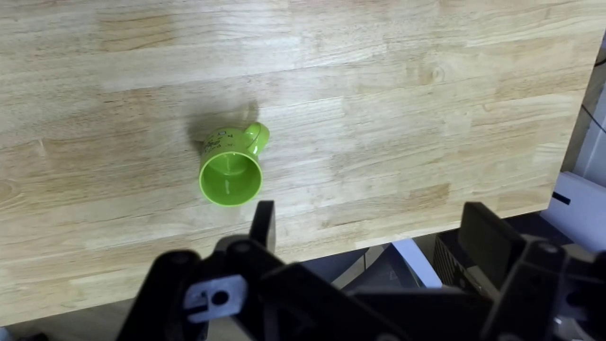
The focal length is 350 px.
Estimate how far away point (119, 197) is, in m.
0.550
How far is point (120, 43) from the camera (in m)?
0.453
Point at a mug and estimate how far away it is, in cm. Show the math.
Location: (230, 179)
Opposite edges: (226, 206), (237, 129)
Apparent size = √((237 − 226)² + (206 − 129)²) = 78 px
Real size ≈ 11.6 cm
Distance from the camera = focal length × real size ÷ apparent size = 350 × 11.6 ÷ 78 = 52.1 cm
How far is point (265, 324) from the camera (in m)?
0.099
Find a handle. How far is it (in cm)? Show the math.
Location: (257, 131)
Opposite edges: (247, 149), (263, 125)
Apparent size = √((263 − 247)² + (149 − 125)²) = 29 px
Real size ≈ 4.1 cm
Distance from the camera = focal length × real size ÷ apparent size = 350 × 4.1 ÷ 29 = 49.5 cm
